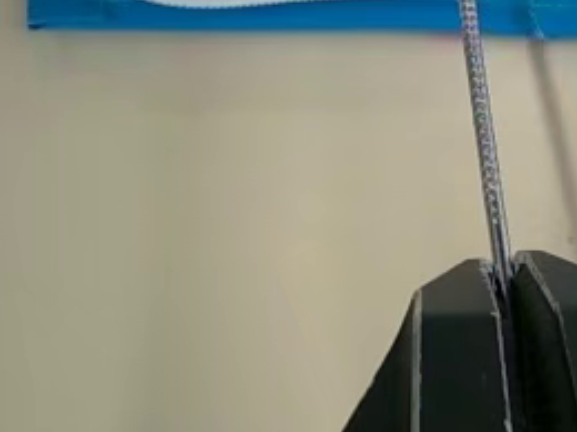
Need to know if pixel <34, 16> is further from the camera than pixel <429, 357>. yes
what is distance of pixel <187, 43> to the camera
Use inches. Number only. 6.1
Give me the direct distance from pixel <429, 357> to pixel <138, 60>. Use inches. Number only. 3.9
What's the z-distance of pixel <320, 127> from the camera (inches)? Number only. 6.0
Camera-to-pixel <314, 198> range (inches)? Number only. 5.9
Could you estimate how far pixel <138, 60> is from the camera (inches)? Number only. 6.1
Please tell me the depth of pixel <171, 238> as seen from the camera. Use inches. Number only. 5.8
